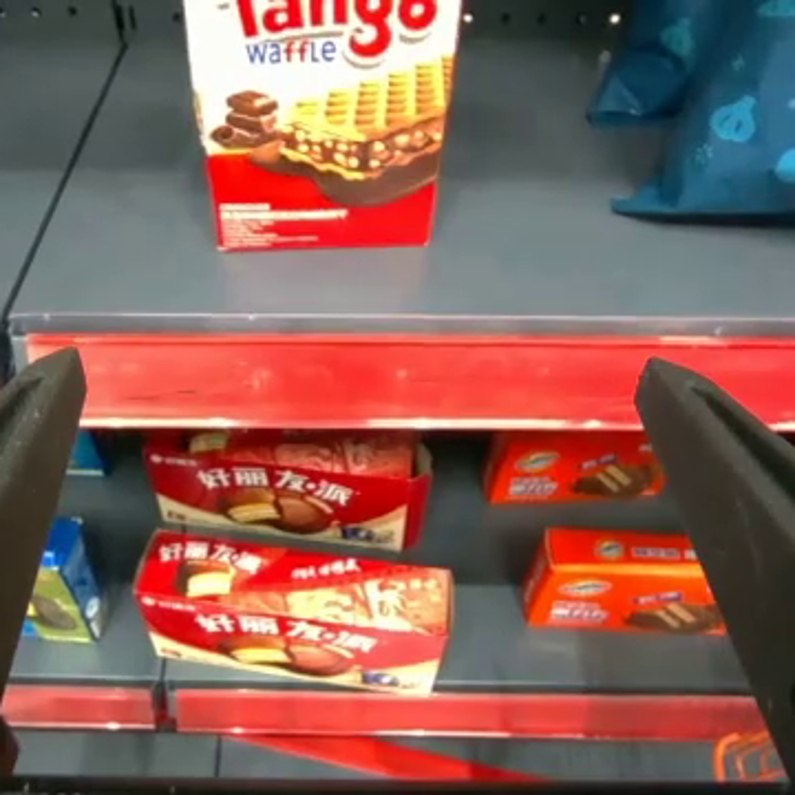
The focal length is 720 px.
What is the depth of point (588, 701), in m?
0.60
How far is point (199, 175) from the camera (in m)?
0.37
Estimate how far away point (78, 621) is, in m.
0.59
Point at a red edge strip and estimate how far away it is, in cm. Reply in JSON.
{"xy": [555, 716], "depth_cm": 61.4}
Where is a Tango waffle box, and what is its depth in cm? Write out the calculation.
Location: (334, 619)
Edge pixels: (136, 591), (447, 634)
Apparent span = √((447 − 136)² + (634 − 591)²) = 314 px
Real span ≈ 23.1 cm
Depth = focal length × real span / apparent span = 720 × 23.1 / 314 = 53.0 cm
